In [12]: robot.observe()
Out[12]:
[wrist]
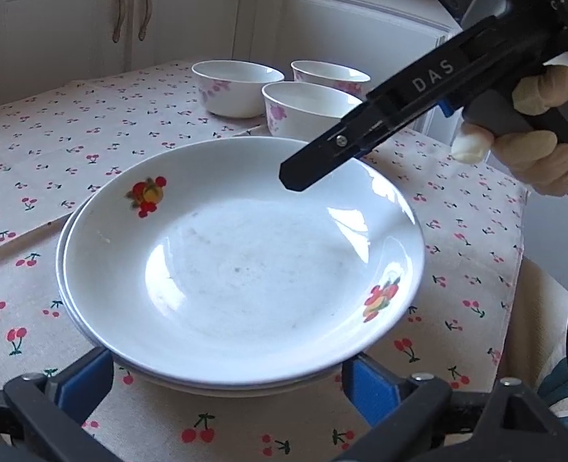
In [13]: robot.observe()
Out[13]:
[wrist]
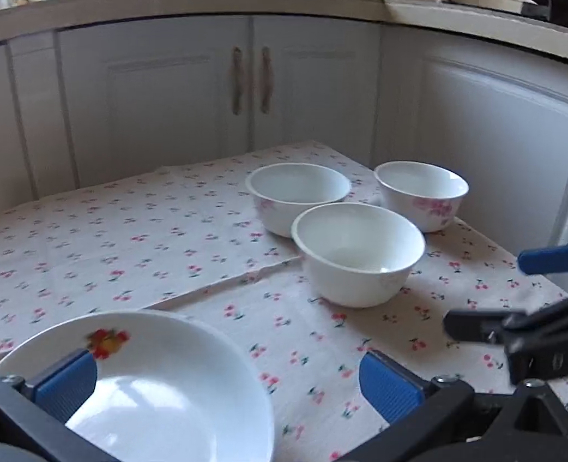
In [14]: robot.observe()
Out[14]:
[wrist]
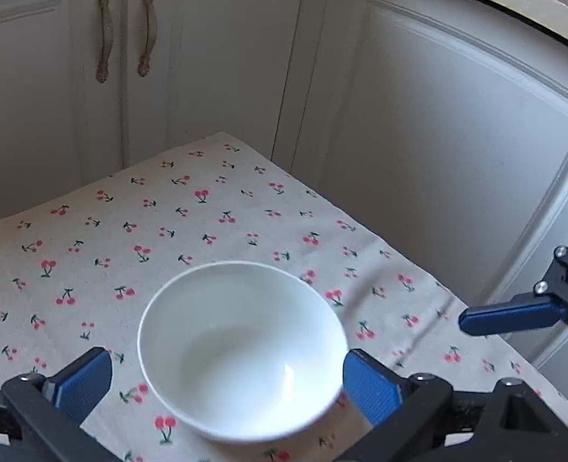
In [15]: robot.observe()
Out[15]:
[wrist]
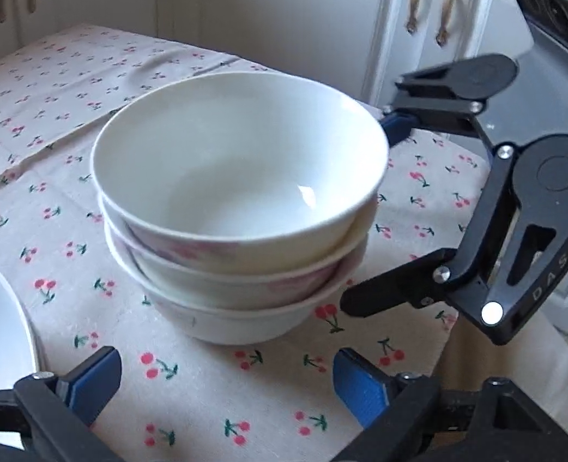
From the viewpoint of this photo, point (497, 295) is 128 millimetres away.
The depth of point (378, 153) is 144 millimetres.
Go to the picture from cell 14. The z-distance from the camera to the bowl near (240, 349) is 250 millimetres.
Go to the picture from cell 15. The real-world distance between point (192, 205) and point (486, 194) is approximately 125 millimetres.
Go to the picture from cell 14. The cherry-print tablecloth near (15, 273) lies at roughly 252 millimetres from the camera.
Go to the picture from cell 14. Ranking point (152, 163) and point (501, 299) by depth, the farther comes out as point (501, 299).
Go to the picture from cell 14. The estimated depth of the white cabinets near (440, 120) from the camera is 634 millimetres.
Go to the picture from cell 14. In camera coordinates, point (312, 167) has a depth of 873 millimetres.
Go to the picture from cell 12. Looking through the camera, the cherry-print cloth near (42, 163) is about 314 millimetres away.
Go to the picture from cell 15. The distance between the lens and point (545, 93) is 153 millimetres.
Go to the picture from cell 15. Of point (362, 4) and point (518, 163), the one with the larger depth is point (362, 4).
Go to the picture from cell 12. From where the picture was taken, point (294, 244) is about 217 millimetres away.
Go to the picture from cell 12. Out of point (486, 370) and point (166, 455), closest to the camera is point (166, 455).
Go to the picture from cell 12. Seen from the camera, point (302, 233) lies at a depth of 223 millimetres.
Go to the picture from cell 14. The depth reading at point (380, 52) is 652 millimetres.
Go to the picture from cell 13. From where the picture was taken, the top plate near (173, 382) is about 243 millimetres away.
